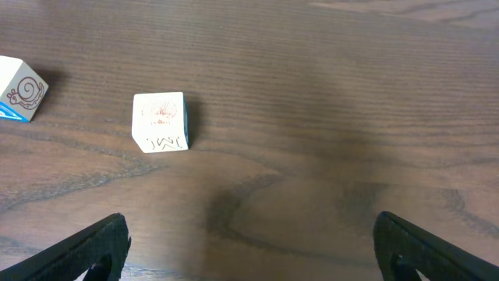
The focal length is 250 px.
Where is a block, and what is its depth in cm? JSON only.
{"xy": [23, 87], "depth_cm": 16.0}
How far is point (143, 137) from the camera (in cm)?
15.1
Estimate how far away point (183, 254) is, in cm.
14.9
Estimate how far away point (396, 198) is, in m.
0.178
